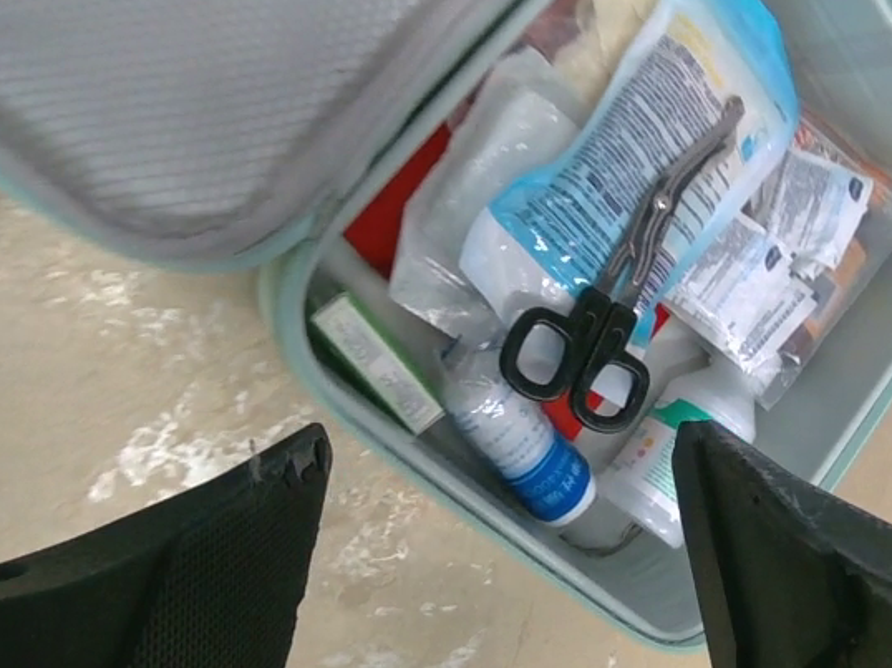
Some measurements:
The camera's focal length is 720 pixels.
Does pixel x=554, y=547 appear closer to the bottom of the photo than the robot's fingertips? Yes
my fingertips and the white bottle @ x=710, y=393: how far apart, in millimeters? 180 mm
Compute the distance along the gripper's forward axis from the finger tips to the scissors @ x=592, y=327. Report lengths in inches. 3.8 in
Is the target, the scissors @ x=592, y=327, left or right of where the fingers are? Right
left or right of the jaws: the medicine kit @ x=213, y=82 Left
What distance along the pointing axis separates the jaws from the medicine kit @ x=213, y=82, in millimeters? 80 mm
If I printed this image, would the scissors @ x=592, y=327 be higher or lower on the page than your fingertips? Higher
